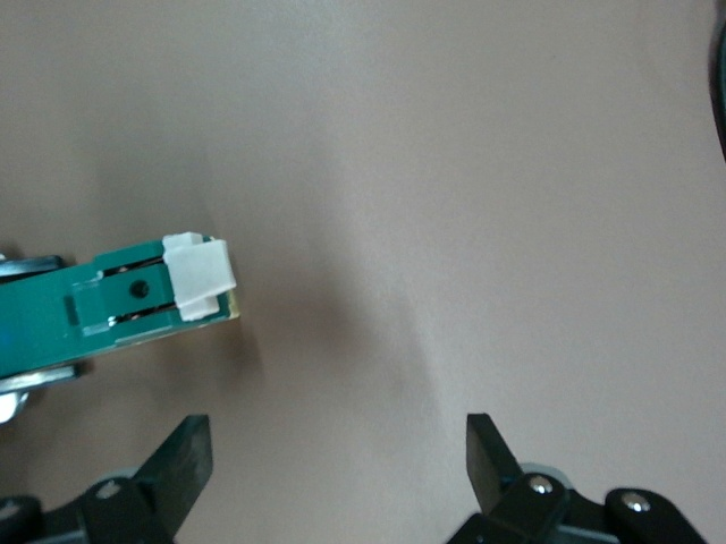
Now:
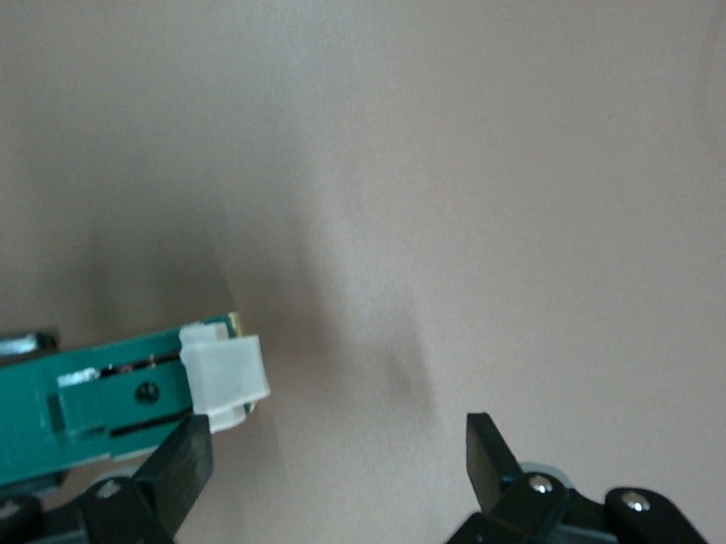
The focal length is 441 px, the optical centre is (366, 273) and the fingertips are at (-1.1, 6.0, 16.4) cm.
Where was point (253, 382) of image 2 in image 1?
[221, 275]
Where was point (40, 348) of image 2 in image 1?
[59, 266]
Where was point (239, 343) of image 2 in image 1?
[210, 245]
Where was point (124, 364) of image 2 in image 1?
[121, 266]
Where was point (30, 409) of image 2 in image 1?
[51, 308]
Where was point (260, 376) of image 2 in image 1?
[227, 271]
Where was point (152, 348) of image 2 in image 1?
[142, 253]
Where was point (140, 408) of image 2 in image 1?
[134, 301]
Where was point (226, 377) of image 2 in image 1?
[199, 272]
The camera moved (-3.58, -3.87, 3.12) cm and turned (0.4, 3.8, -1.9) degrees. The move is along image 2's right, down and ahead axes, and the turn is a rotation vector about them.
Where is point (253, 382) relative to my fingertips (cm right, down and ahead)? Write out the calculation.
Same point in image 1: (221, 275)
Lens distortion: small
Corrected for the turn = (221, 275) rotated by (-0.4, -3.8, 1.9) degrees = (188, 273)
Parallax in y = 273 − 382 = -109 px
Pixels from centre = 273 − 273 = 0 px
Depth = (focal length × move down − pixels from centre × move ahead) / parallax = (441 × (-3.87) − 0 × 3.12) / (-109) = (-1706.67 − 0) / (-109) = -1706.67 / (-109) = 15.7 cm
Right of the camera = (x − centre x) × depth / focal length = (253 − 366) × 15.7 / 441 = -4.0 cm
Down from the camera = (y − centre y) × depth / focal length = (382 − 273) × 15.7 / 441 = 3.9 cm
Offset = (right, down, depth) − fingertips = (-4.0, 3.9, 15.7) − (-1.1, 6.0, 16.4) = (-2.9, -2.1, -0.7) cm
Would the fingertips close on that exact spot? no
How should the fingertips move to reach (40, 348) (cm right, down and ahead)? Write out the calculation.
Same point in image 1: (59, 266)
Lens distortion: small
Corrected for the turn = (59, 266) rotated by (-0.4, -3.8, 1.9) degrees = (14, 258)
Parallax in y = 258 − 348 = -90 px
Pixels from centre = 258 − 273 = -15 px
Depth = (focal length × move down − pixels from centre × move ahead) / parallax = (441 × (-3.87) − (-15) × 3.12) / (-90) = (-1706.67 − (-46.8)) / (-90) = -1659.87 / (-90) = 18.4 cm
Right of the camera ≈ -13.8 cm
Down from the camera ≈ 3.2 cm
Offset = (right, down, depth) − fingertips = (-13.8, 3.2, 18.4) − (-1.1, 6.0, 16.4) = (-12.7, -2.8, 2.0) cm
Would the fingertips close on that exact spot? no
